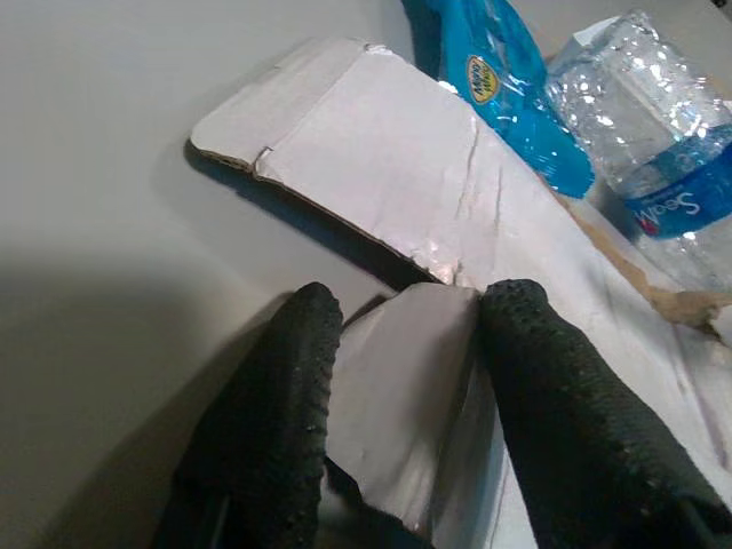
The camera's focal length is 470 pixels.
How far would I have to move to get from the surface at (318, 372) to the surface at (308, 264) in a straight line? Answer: 0.050 meters
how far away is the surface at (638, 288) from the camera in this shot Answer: 0.208 meters
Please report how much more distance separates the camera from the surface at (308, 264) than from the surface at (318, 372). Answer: 0.046 meters
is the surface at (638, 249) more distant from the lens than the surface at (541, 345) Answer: yes
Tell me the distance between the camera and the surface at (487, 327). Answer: 0.087 meters
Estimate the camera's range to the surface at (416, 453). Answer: 0.081 meters
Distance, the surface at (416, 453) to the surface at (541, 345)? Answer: 0.029 meters
